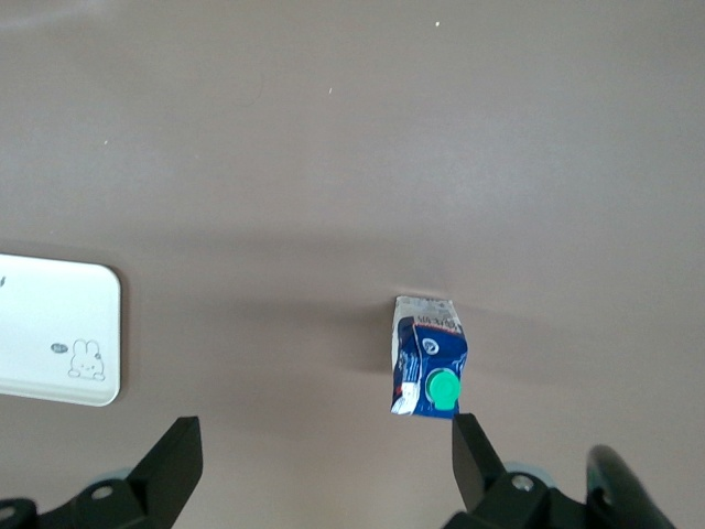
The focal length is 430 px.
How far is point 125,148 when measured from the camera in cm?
59.6

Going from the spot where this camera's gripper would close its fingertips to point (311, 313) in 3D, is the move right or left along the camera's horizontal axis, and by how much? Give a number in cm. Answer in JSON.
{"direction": "left", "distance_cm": 5.2}

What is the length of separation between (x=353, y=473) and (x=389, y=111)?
0.520 metres

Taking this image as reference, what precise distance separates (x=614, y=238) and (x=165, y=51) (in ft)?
2.115

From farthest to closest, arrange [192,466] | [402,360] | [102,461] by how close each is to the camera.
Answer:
[102,461] → [402,360] → [192,466]

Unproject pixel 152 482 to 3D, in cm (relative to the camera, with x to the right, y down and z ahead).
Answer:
(-5.5, 5.8, 11.4)

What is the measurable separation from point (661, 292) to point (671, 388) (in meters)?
0.135

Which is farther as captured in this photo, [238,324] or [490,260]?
[238,324]

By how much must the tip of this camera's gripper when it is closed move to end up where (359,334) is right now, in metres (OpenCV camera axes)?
(0.017, 0.037, 0.439)

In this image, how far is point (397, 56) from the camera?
1.780 feet

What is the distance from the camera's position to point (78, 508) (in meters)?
0.098

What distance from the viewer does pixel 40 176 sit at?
0.614 metres

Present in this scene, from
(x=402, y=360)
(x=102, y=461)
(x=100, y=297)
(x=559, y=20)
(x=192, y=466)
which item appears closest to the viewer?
(x=192, y=466)

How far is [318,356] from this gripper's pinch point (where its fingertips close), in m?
0.457

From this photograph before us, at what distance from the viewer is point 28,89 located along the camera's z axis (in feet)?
1.958

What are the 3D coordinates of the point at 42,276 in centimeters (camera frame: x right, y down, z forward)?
(-46.7, 1.5, 63.1)

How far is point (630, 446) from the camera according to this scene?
58.9 centimetres

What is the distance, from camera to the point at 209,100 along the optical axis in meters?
0.574

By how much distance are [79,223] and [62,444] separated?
36.1cm

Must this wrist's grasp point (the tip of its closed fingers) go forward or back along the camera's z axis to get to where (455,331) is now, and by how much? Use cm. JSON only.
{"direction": "forward", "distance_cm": 28.5}

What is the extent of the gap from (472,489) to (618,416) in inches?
22.85

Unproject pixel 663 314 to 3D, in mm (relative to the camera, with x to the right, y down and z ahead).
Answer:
(408, 64, 558)

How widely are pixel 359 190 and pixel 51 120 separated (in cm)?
45.2

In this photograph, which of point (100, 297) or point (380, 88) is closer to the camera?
point (380, 88)

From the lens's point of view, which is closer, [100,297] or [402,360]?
[402,360]

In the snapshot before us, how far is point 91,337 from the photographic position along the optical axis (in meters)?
0.638

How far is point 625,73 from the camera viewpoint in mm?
519
